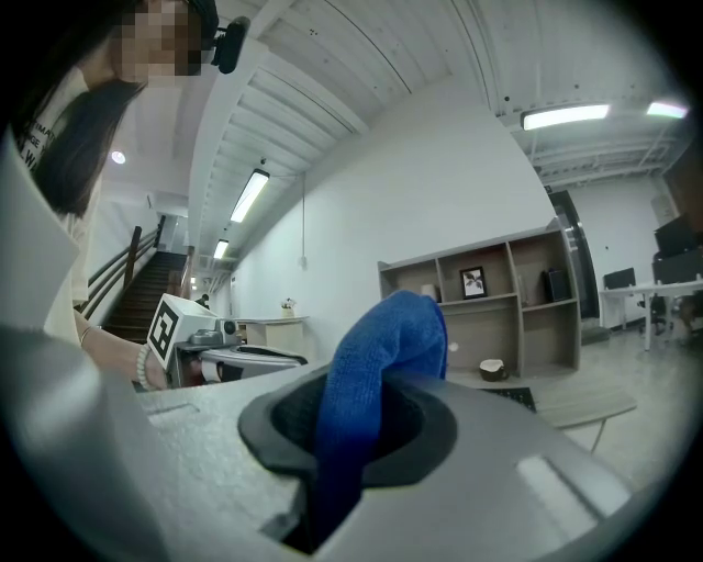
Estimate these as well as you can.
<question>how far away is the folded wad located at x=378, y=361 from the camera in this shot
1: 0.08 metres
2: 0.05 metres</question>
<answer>1: 0.08 metres</answer>
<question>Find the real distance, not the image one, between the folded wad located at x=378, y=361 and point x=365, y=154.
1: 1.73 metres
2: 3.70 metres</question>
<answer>1: 1.73 metres</answer>
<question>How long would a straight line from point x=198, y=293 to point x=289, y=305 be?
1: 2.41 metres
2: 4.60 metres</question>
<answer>2: 4.60 metres</answer>
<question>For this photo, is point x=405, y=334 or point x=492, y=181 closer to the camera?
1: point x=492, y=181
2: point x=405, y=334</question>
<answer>2: point x=405, y=334</answer>
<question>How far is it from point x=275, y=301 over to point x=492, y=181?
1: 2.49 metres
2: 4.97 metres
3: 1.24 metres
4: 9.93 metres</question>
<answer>1: 2.49 metres</answer>
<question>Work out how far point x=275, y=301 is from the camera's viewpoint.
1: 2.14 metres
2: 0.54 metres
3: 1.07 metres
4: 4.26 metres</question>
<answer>1: 2.14 metres</answer>
